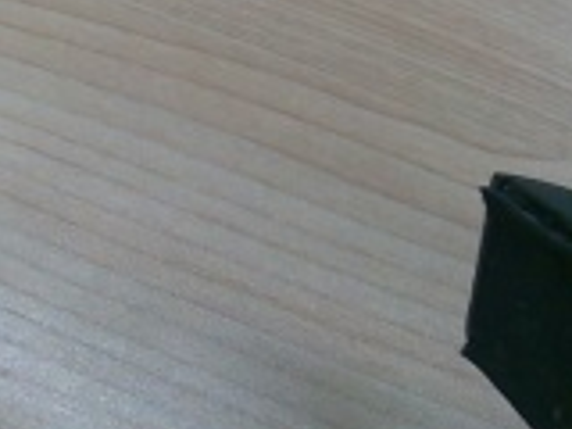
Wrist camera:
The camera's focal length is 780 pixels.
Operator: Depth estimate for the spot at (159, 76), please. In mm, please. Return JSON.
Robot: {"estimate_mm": 161}
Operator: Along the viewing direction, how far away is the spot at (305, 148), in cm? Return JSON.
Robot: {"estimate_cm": 15.9}
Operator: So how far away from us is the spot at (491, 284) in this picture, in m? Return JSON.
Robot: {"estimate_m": 0.097}
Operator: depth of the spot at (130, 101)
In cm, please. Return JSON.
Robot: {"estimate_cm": 15.7}
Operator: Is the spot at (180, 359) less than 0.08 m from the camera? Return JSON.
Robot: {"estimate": false}
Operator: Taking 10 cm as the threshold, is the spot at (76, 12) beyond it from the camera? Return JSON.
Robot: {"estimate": true}
